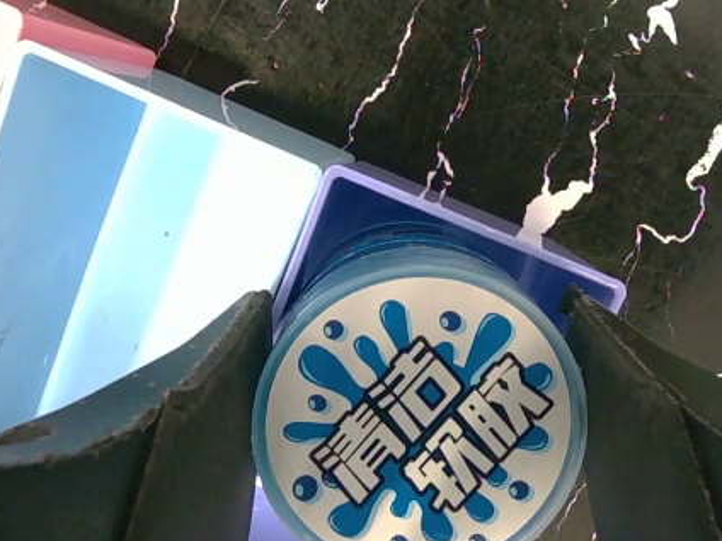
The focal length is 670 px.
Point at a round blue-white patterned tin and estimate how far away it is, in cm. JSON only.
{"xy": [419, 421], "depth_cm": 11.9}
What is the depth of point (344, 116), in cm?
21.9
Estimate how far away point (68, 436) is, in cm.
7.4
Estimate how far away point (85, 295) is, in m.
0.225
